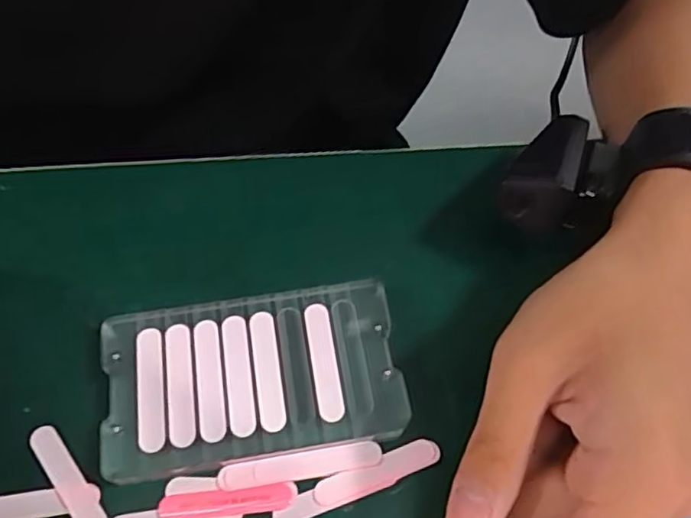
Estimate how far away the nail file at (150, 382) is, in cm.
24.8
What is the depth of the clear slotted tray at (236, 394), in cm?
25.7
